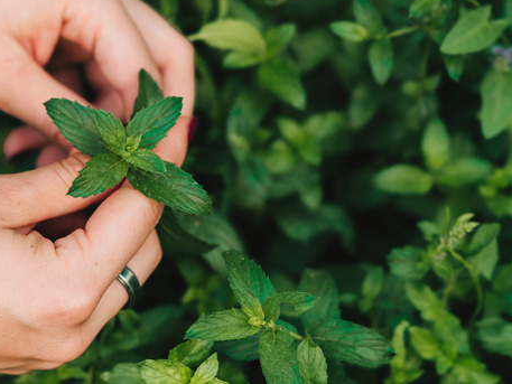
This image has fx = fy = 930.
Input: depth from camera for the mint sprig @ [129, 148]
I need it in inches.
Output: 16 in.
